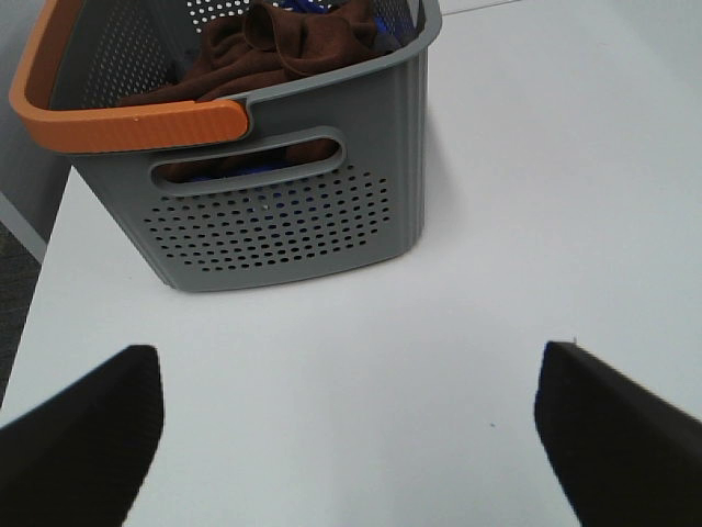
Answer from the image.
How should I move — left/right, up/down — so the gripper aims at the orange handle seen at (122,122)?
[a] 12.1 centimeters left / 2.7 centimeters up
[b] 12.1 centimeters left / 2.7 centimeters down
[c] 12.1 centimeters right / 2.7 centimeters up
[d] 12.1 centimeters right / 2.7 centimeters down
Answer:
a
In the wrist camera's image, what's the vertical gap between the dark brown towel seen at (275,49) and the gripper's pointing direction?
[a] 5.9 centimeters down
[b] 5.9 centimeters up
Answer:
b
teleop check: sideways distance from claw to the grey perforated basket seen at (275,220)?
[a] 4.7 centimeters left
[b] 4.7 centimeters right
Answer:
a
